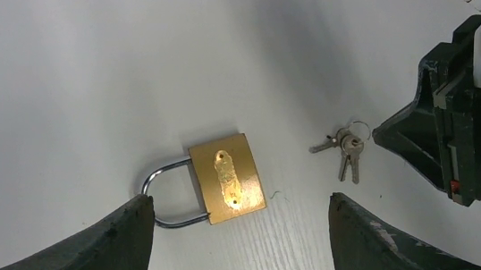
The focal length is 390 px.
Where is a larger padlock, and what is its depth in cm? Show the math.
Pixel: (219, 158)
Edge pixels: (189, 149), (213, 224)
Span in the image = sqrt((213 - 189)^2 + (224 - 149)^2) = 79 px
Actual span: about 6.5 cm
Depth = focal length * actual span / span in the image = 390 * 6.5 / 79 = 32.1 cm
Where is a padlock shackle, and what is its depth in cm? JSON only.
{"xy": [185, 160], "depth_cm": 32.6}
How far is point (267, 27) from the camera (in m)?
0.359
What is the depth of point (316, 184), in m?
0.352
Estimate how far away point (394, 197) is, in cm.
36.5
